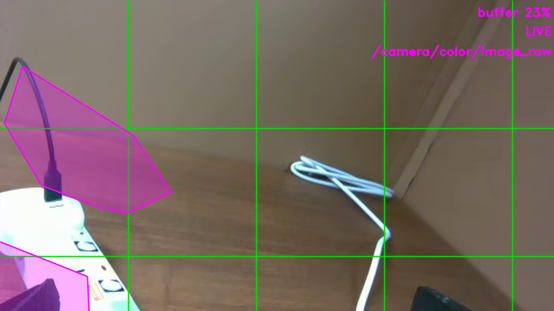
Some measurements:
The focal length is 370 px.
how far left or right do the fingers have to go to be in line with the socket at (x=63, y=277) It's 140 mm left.
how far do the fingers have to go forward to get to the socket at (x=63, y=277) 158 mm ahead.
